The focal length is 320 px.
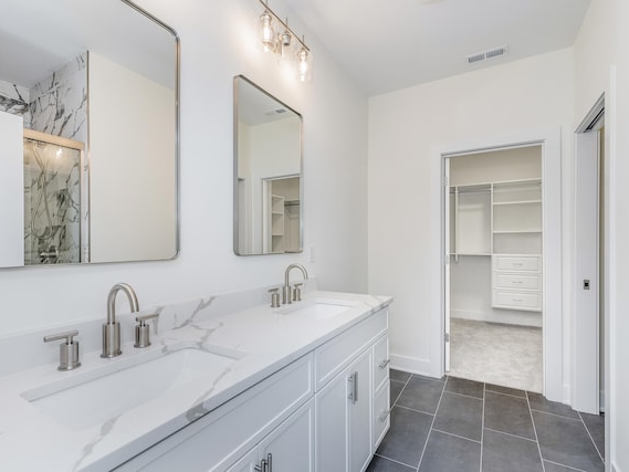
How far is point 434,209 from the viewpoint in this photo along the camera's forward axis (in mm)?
2975

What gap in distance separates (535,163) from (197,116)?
4.63 m

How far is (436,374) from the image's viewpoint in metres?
2.95

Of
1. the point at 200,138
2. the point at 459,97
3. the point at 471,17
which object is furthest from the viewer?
the point at 459,97

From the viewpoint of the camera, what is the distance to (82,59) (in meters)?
1.06

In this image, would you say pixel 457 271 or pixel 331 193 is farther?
pixel 457 271

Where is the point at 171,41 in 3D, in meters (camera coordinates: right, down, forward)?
(-0.59, -0.81, 1.33)

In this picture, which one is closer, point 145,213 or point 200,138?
point 145,213

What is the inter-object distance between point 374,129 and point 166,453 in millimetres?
3204

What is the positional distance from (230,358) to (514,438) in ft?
6.67

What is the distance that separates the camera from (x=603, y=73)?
178cm

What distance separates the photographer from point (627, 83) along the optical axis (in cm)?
142

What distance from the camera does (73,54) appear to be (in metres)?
1.04

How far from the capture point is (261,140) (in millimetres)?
1848

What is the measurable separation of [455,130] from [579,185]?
3.37 ft

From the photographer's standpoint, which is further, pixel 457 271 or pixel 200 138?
pixel 457 271

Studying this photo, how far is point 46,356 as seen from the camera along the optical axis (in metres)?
0.92

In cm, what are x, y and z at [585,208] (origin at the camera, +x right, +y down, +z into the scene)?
(193, -20, 236)

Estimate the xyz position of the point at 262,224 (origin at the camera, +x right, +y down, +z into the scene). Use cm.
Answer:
(-30, -6, 186)

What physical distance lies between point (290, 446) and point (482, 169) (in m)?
4.74

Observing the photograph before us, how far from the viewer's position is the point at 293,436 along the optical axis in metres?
1.08

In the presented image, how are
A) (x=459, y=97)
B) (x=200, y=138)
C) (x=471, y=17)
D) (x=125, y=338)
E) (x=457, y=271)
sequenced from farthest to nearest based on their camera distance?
(x=457, y=271), (x=459, y=97), (x=471, y=17), (x=200, y=138), (x=125, y=338)

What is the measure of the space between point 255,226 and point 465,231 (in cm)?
408
